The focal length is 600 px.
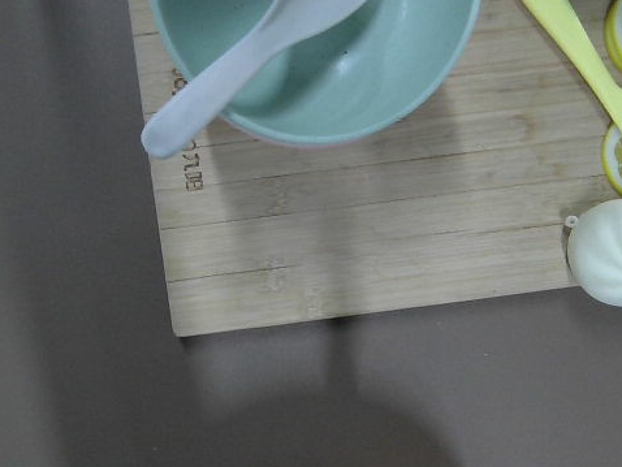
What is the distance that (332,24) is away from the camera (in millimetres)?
275

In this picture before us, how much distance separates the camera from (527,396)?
0.37 meters

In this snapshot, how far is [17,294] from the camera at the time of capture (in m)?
0.36

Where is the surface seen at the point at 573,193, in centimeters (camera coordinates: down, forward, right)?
(-2.4, 35.5, 15.3)

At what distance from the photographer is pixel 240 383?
364 mm

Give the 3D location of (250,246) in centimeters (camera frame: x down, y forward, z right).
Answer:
(0.8, 35.1, -3.5)

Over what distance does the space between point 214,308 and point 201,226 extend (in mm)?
49

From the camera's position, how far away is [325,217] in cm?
35.1

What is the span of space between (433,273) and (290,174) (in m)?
0.10

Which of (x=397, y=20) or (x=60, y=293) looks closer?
(x=397, y=20)

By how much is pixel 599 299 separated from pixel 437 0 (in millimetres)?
191

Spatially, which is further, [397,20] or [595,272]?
[595,272]

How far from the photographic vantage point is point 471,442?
14.52 inches

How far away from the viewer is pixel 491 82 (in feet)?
1.15

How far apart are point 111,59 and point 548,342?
31.0cm

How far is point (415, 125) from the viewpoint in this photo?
34.9 centimetres

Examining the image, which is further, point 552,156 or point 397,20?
point 552,156

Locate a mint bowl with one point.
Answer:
(401,56)

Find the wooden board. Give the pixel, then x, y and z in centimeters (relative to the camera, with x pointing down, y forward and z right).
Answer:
(401, 240), at (0.4, 35.3, 5.3)
